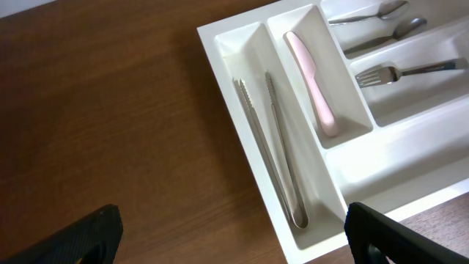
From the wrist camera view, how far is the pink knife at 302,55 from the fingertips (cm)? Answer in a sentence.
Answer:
From the end effector fingertips to the pink knife at 302,55 it is 33.3 cm.
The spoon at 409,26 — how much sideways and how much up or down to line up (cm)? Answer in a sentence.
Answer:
To line the gripper up with the spoon at 409,26, it should move 27.8 cm to the right and 5.9 cm up.
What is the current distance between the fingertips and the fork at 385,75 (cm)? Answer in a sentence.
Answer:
From the end effector fingertips to the fork at 385,75 it is 37.4 cm.
